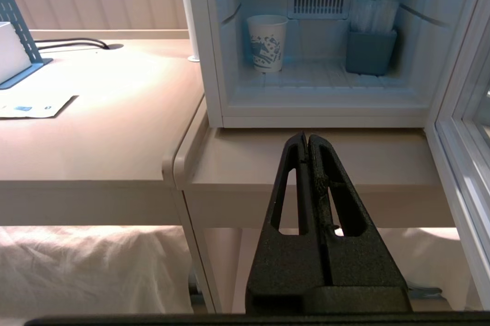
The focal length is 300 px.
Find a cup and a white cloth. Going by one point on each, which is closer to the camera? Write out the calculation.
Cup: pixel (267, 25), depth ~ 50.8 cm
White cloth: pixel (63, 269), depth ~ 69.9 cm
Comparison: 50.8 < 69.9
Answer: cup
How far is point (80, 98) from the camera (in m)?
0.605
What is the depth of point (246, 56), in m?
0.562
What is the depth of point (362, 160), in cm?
44.4
